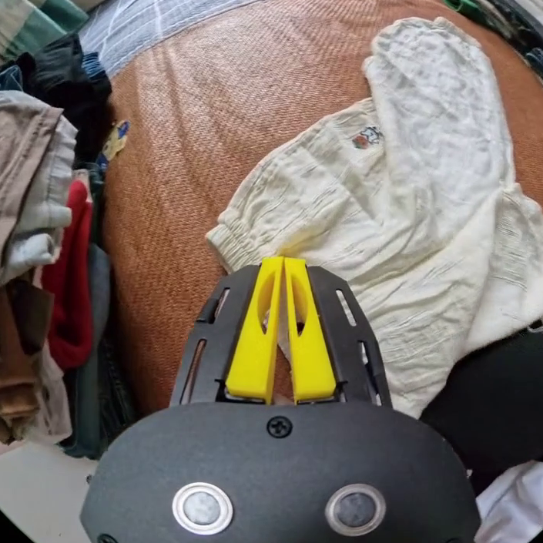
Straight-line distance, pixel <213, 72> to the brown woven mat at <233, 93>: 15.0 centimeters.
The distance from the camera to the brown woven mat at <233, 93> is 48.9 centimeters.
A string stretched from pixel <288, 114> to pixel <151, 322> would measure 62.4 centimeters.
